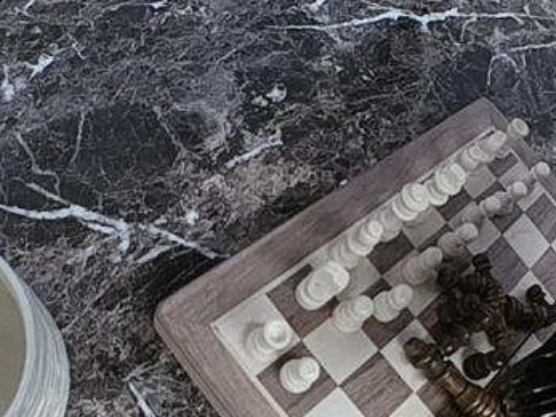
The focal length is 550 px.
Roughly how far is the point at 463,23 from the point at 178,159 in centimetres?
30.0

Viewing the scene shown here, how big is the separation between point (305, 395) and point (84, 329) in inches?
4.61

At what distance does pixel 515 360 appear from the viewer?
299 mm

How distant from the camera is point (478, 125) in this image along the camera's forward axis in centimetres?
37.4

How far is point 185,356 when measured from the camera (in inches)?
10.18

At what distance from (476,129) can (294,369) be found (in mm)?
227

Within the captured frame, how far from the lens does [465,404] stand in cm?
26.5

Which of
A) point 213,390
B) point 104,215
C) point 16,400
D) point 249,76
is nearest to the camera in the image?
point 16,400

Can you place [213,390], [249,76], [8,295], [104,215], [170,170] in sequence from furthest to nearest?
[249,76] > [170,170] > [104,215] > [213,390] > [8,295]

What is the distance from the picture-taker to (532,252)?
1.110ft

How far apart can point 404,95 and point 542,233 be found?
0.474ft

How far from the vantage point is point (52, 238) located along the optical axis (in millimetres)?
284

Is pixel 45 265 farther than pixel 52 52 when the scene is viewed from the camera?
No

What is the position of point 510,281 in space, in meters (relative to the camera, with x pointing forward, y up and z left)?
(0.323, -0.047, -0.145)

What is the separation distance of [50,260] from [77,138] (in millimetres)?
76

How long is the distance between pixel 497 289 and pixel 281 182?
145 mm

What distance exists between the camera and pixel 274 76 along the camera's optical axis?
37.3cm

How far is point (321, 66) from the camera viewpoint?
38.9cm

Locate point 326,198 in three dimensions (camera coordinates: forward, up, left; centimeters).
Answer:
(31.4, 0.6, -2.7)

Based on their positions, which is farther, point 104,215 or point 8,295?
point 104,215

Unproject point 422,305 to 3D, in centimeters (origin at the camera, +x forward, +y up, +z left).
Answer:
(30.0, -5.5, -8.1)

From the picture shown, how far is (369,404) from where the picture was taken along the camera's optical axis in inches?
10.49

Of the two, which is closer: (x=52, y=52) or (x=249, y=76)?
(x=52, y=52)
